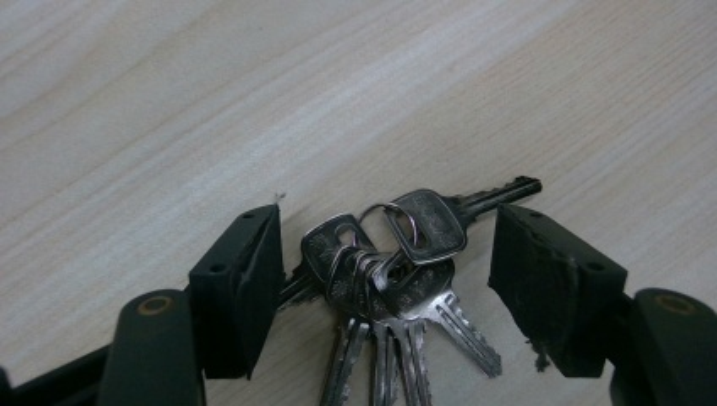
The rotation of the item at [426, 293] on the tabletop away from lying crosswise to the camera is 34°.
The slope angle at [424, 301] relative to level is 12°.
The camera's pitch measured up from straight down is 6°.
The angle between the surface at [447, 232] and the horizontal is 22°.
